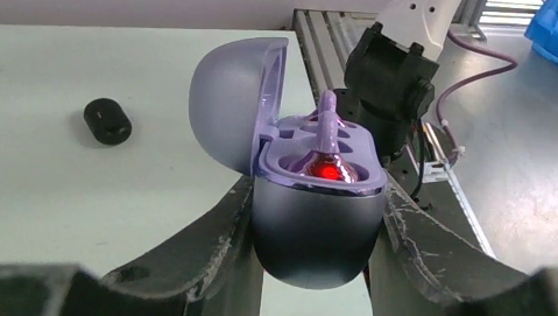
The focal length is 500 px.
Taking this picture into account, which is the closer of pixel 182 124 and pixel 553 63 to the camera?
pixel 182 124

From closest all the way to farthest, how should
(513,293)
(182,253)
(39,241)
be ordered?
(513,293)
(182,253)
(39,241)

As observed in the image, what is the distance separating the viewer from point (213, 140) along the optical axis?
99 mm

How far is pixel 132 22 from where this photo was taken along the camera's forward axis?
30.26 inches

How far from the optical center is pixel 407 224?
3.69 inches

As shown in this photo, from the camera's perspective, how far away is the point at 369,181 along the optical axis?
9.6 centimetres

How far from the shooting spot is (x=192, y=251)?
86 mm

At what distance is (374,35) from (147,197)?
275 millimetres

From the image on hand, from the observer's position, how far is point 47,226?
0.480 metres

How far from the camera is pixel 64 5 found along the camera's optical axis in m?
0.735

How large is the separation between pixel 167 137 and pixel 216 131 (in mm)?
488

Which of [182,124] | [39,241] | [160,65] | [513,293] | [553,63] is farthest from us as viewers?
[553,63]

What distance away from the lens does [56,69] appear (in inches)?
25.04

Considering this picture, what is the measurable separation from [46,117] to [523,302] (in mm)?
611

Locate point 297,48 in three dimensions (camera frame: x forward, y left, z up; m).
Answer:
(0.721, -0.028, 0.160)

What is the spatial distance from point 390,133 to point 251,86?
1.443 ft

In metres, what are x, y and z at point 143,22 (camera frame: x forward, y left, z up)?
(0.771, 0.204, 0.207)

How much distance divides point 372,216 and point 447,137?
542 mm

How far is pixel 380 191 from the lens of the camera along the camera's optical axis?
9.7 centimetres

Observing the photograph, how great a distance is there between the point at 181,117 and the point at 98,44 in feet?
0.603

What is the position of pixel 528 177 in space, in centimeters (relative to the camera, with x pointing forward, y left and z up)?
(57.2, -29.6, -2.4)

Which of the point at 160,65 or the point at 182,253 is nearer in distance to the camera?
the point at 182,253

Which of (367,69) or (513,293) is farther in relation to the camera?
(367,69)
